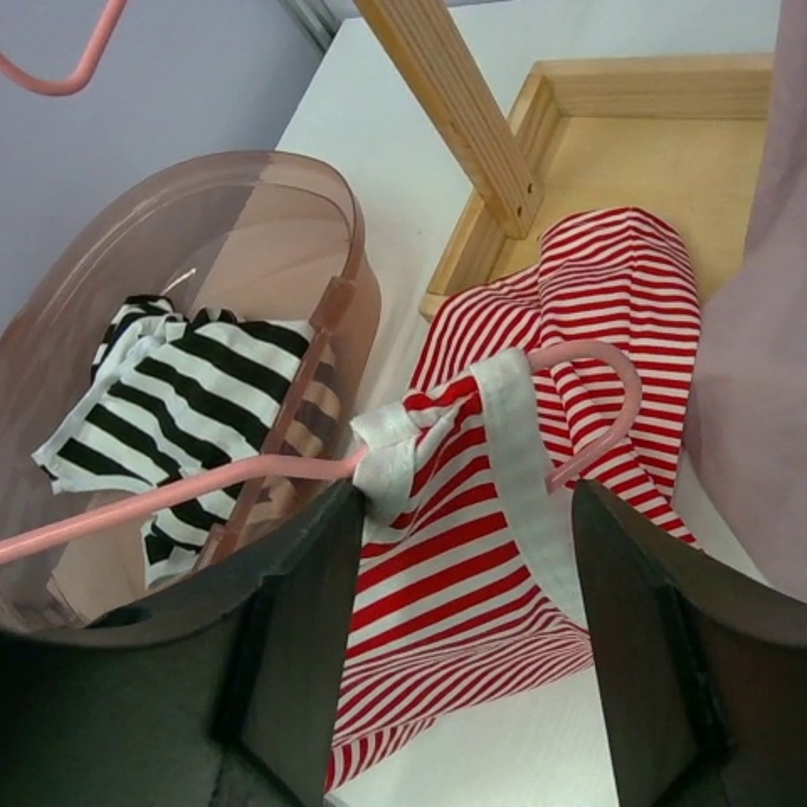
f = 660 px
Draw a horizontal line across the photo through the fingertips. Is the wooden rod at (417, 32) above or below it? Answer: above
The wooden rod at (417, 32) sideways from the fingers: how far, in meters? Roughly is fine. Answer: left 0.03
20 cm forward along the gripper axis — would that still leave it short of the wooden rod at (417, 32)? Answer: yes
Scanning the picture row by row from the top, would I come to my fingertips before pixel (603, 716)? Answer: yes
